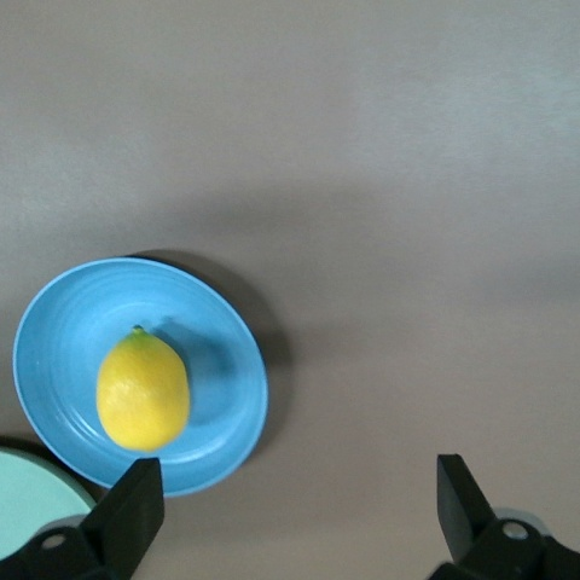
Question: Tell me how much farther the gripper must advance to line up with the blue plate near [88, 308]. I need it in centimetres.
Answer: 19.9 cm.

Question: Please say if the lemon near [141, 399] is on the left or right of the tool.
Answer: Left.

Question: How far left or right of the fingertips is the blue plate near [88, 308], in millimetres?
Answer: Left: 174 mm.

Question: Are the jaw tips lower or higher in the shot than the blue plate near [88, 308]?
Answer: Lower.

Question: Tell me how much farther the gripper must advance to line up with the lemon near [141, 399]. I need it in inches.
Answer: 5.9 in.

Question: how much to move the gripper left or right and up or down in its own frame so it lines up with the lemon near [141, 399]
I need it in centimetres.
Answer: Left: 11.6 cm / down: 3.0 cm.

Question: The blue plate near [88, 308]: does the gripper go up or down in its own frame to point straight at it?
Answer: Up.

